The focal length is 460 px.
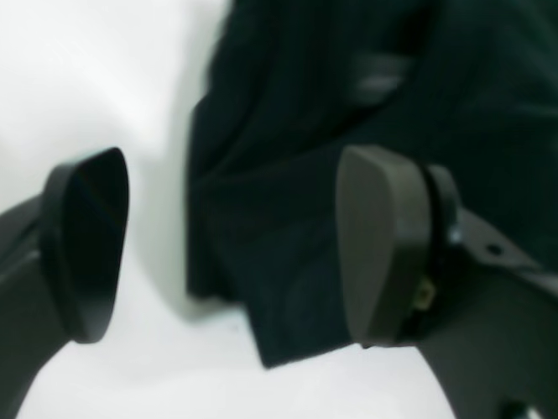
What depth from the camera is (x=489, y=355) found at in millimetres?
77

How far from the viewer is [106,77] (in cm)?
19.2

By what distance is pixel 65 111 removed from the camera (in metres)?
0.185

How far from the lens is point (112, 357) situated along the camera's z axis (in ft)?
0.574

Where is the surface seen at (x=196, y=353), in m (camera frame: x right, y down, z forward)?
(-0.034, 0.059, 0.185)

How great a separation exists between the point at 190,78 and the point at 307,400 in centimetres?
14.9

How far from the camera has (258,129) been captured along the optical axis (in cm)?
18.3

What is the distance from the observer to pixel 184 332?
0.605ft

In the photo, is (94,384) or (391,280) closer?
(391,280)

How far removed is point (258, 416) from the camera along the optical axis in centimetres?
18.8

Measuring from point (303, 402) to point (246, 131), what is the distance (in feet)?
0.381

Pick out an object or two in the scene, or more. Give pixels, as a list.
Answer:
- t-shirt (412, 83)

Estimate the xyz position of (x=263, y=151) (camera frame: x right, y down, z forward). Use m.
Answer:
(-0.007, -0.023, 0.182)

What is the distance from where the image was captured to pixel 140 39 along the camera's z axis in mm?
200

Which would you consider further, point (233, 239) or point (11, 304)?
point (233, 239)

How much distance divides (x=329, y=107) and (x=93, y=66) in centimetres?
10.3

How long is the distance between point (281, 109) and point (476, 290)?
0.406ft
